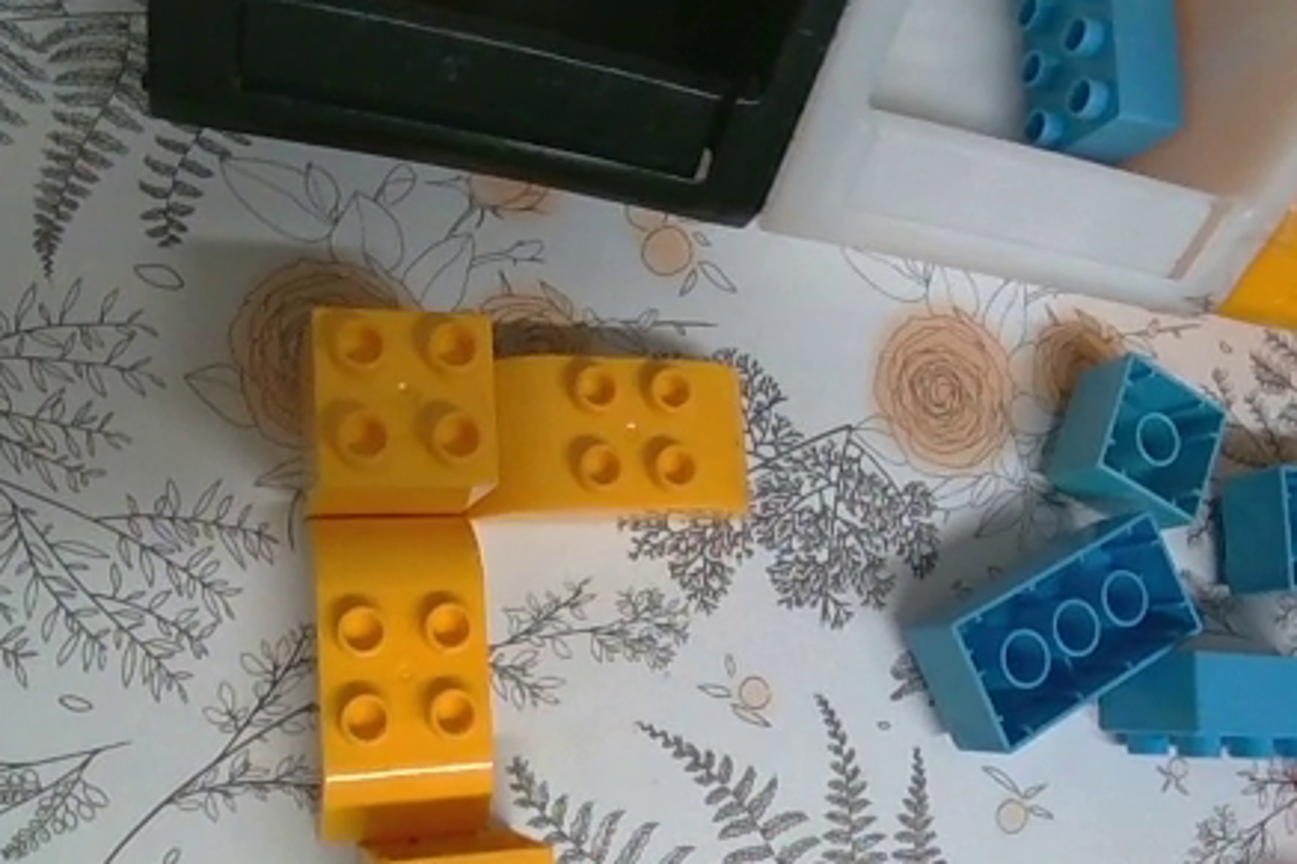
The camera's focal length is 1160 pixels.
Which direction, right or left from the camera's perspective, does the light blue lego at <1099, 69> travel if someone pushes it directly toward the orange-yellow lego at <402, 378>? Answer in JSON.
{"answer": "left"}
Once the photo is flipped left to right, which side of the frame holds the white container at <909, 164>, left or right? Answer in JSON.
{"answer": "left"}
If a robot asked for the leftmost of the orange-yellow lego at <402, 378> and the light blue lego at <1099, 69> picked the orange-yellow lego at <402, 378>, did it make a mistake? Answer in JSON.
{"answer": "no"}
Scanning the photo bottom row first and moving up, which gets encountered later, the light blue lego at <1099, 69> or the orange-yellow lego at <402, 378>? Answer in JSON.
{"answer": "the light blue lego"}
